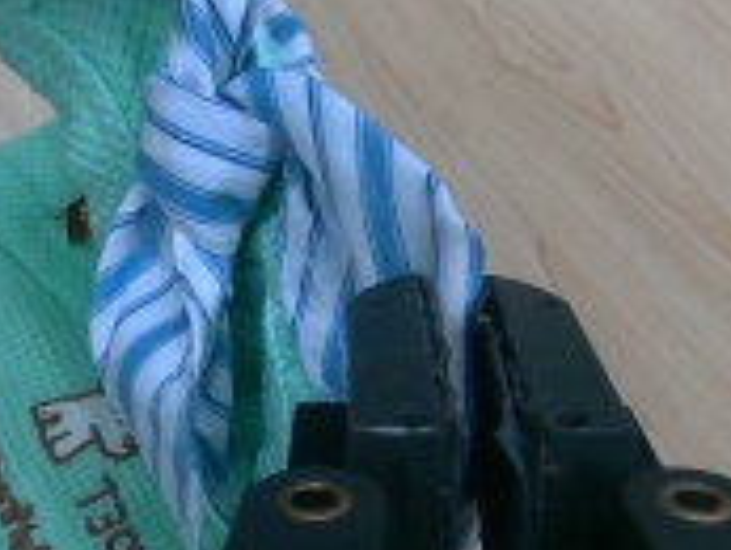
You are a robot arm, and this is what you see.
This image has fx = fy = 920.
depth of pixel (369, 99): 272 millimeters.
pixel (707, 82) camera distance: 295 millimeters.
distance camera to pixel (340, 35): 282 millimeters.
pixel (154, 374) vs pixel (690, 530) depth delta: 38 millimeters.
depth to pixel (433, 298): 91 millimeters.
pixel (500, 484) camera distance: 81 millimeters.
